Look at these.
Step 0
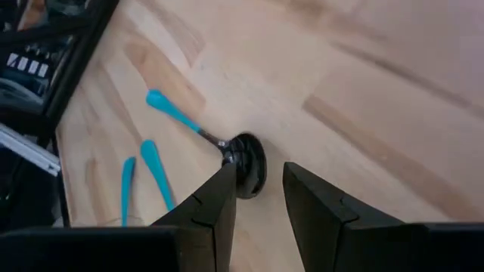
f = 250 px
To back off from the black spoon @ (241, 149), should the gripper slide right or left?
right

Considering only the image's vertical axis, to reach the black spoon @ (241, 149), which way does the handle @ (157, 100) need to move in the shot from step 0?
down

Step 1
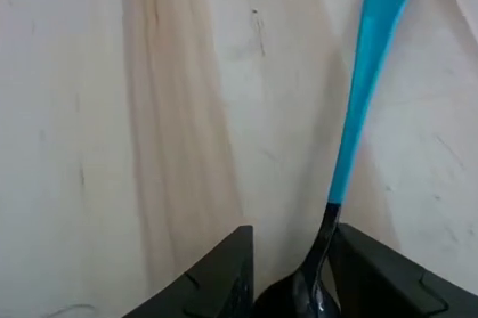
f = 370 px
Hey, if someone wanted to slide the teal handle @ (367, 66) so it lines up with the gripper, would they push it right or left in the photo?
left

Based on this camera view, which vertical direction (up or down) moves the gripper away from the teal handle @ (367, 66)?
down

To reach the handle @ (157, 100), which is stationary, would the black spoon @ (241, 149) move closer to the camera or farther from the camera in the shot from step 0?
farther

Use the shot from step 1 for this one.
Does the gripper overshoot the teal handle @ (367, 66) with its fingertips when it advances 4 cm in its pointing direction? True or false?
True

